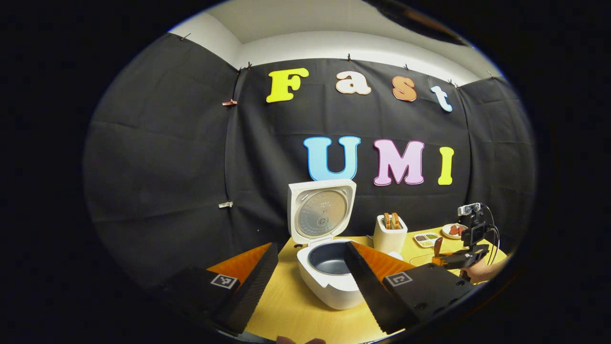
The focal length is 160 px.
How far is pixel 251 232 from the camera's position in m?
0.915

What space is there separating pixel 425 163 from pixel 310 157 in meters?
0.734

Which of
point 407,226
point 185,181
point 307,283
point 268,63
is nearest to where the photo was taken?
point 307,283

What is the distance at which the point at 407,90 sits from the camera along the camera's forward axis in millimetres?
734

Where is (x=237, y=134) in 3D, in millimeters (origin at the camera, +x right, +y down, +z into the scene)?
(-458, -298, 895)

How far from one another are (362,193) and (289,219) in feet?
1.846

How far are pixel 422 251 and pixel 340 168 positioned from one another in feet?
2.283

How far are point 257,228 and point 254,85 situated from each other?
115.6 cm

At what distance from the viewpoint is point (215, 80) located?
67.5 cm

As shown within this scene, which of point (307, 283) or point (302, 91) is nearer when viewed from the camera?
point (307, 283)

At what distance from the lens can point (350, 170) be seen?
0.853 meters

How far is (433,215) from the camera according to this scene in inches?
29.15

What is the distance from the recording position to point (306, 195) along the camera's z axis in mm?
428

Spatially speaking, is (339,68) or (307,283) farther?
(339,68)

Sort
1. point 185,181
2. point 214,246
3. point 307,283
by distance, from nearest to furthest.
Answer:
point 307,283 → point 185,181 → point 214,246

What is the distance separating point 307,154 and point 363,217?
554 millimetres

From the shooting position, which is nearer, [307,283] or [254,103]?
[307,283]

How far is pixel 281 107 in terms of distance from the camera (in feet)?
2.911

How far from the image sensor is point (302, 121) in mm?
876

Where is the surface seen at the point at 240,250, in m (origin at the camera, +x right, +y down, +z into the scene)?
(-0.459, 0.589, 0.872)

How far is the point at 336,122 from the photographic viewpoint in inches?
33.62

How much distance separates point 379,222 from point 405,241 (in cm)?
24.7

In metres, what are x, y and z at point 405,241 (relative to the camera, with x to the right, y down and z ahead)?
(0.533, 0.409, 0.624)
